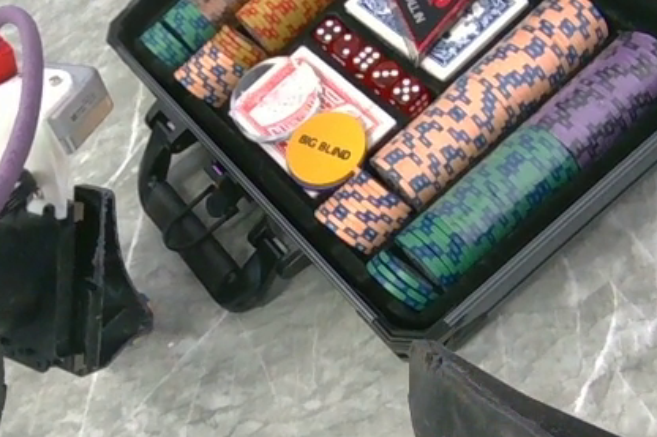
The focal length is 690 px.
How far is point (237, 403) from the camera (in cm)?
40.6
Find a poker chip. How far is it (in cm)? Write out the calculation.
Position in the image: (529, 63)
Edges: (393, 188), (593, 7)
Size in pixels = √((593 - 393)² + (188 - 7)²) = 270 px
Actual size ≈ 13.8 cm
Depth = focal length · actual size / size in pixels = 690 · 13.8 / 270 = 35.3 cm
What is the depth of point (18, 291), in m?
0.331
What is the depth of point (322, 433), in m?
0.380
